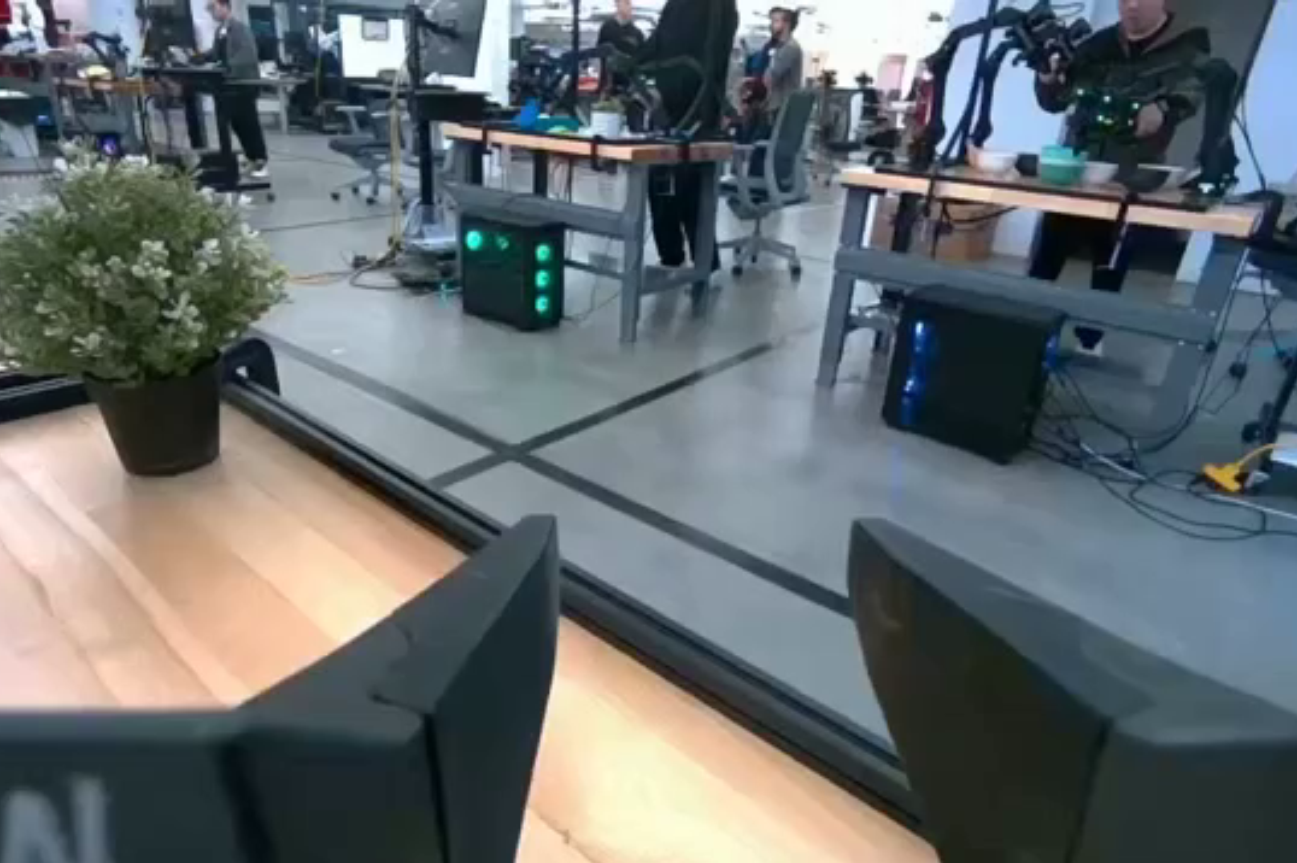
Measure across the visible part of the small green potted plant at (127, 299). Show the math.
Real size ~ 14.9 cm
Edge pixels: (74, 374), (207, 191)
Apparent size = sqrt((207 - 74)**2 + (374 - 191)**2) = 226 px
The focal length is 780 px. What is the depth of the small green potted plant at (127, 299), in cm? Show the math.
Depth = focal length * real size / apparent size = 780 * 14.9 / 226 = 51.4 cm
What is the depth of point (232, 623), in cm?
42.1
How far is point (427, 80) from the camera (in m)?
4.282
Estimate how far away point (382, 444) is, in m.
2.484
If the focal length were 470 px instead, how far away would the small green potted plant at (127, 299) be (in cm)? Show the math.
Depth = focal length * real size / apparent size = 470 * 14.9 / 226 = 31.0 cm
